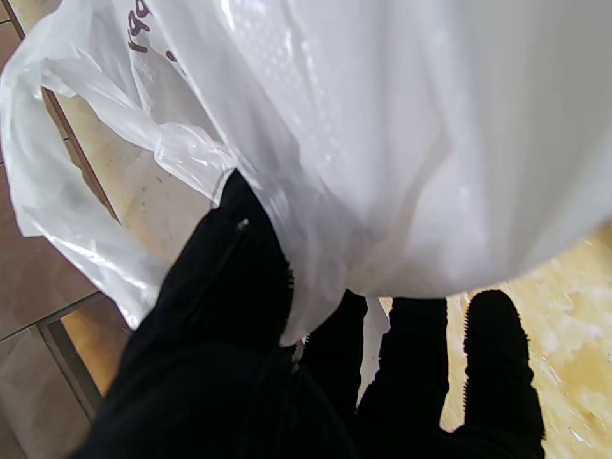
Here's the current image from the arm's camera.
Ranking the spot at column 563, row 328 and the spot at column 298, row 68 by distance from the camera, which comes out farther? spot at column 563, row 328
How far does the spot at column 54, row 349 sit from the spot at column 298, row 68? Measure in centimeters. 56.6
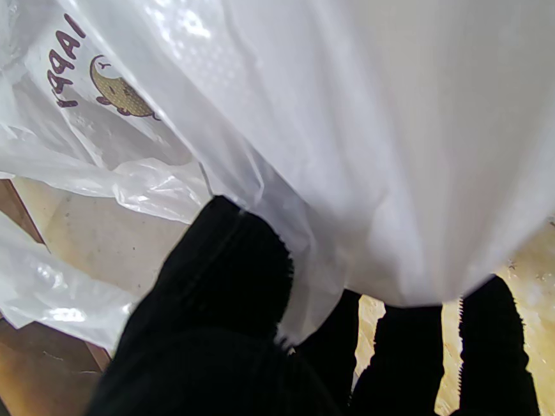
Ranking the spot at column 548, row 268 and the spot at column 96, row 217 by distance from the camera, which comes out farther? spot at column 96, row 217
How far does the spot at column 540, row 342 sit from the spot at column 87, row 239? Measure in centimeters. 54.1
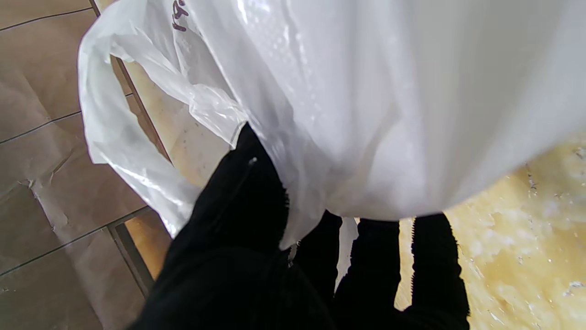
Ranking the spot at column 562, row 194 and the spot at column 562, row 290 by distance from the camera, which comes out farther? spot at column 562, row 290
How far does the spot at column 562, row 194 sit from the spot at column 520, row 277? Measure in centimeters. 9.7
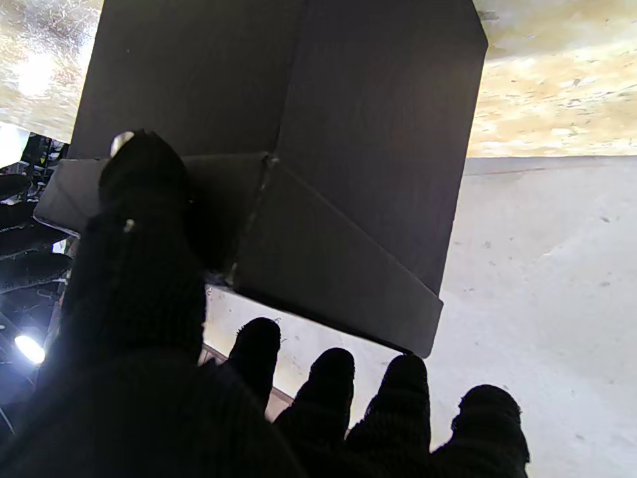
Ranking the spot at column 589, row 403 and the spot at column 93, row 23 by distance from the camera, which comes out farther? spot at column 589, row 403
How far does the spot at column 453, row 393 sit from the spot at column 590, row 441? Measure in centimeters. 10.0
